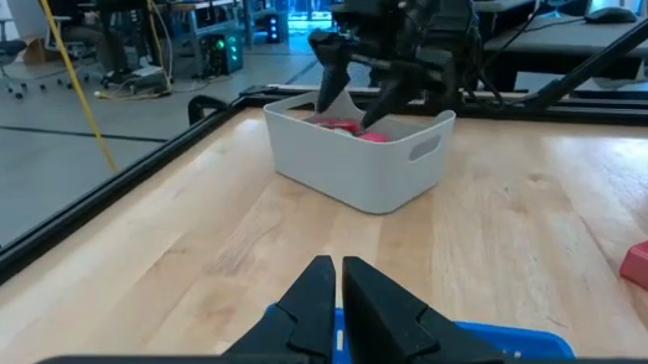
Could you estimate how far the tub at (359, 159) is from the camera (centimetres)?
39.2cm.
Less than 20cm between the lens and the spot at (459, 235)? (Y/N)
N.
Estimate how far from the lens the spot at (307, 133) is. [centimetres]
43.2cm.
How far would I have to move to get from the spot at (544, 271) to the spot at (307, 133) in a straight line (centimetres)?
25.4cm.
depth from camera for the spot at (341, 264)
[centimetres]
34.8cm.
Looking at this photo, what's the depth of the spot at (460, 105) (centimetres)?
69.5cm.
